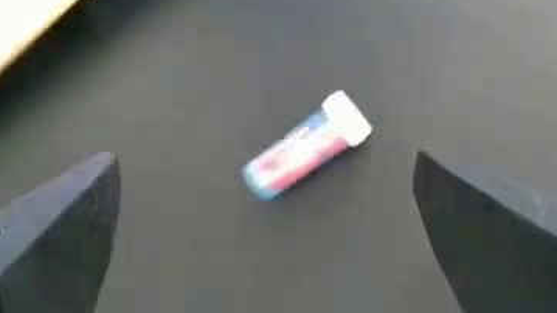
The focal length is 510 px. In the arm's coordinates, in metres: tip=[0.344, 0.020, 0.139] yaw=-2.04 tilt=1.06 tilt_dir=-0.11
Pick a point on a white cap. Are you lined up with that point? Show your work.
White cap: at (349, 121)
Going straight down, the gripper lands at: (444, 302)
Error right in the image ~ -0.022 m
Error up in the image ~ 0.085 m
Image right, in the arm's axes = (cos(yaw), sin(yaw)) = (cos(-2.04), sin(-2.04)) = (-0.452, -0.892)
Image up, in the arm's axes = (-sin(yaw), cos(yaw)) = (0.892, -0.452)
Move = error right * image right + error up * image up = -0.022 * (-0.452, -0.892) + 0.085 * (0.892, -0.452) = (0.086, -0.019) m
Target = tip + move = (0.344, 0.020) + (0.086, -0.019) = (0.430, 0.001) m
Length of the move = sqrt(0.086**2 + (-0.019)**2) = 0.088 m
Lined up (within 0.02 m)? 0.088 >= 0.02, so no
